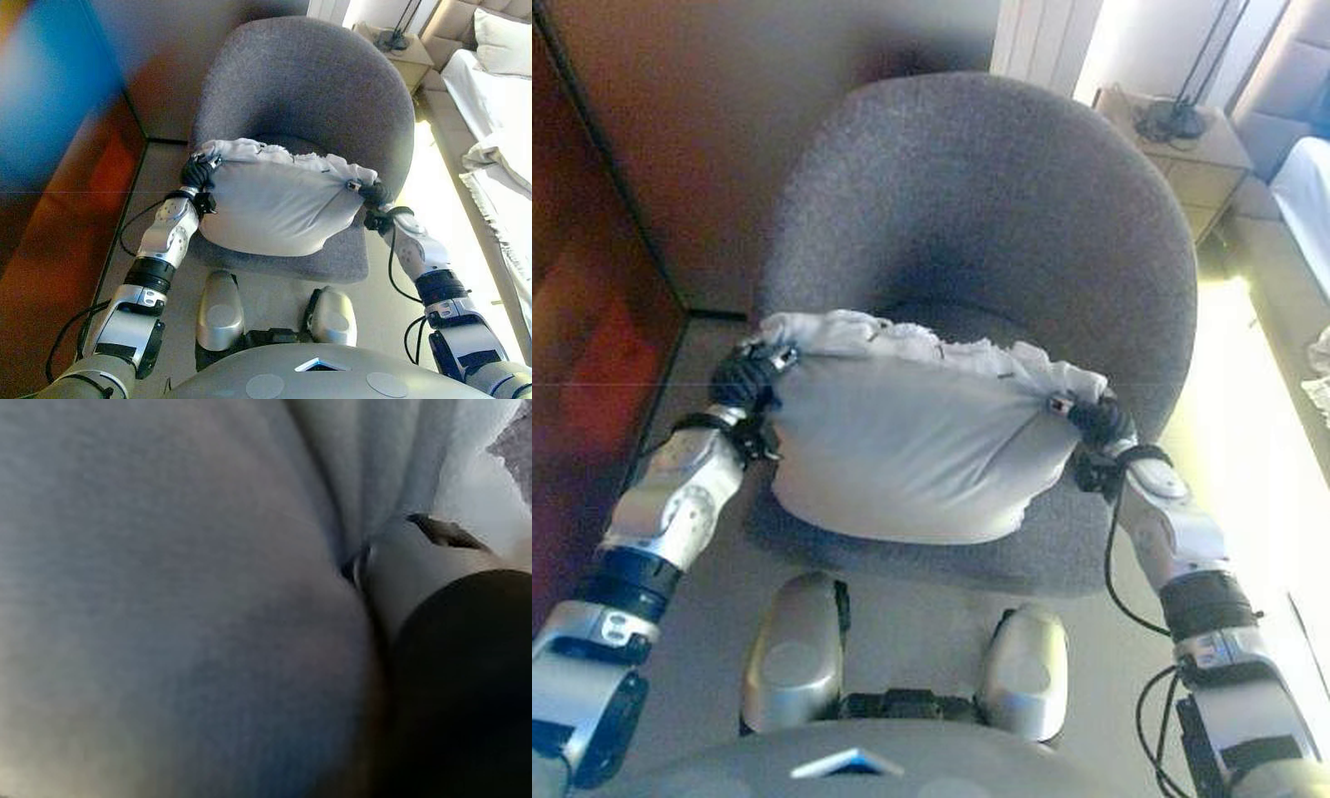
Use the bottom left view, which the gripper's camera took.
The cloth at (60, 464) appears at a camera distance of 62 mm.
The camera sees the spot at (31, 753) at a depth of 64 mm.
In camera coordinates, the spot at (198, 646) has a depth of 67 mm.
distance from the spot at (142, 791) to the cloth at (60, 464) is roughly 39 mm
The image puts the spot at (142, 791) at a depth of 67 mm.
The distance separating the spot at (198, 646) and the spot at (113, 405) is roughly 29 mm.
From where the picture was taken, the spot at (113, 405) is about 64 mm away.
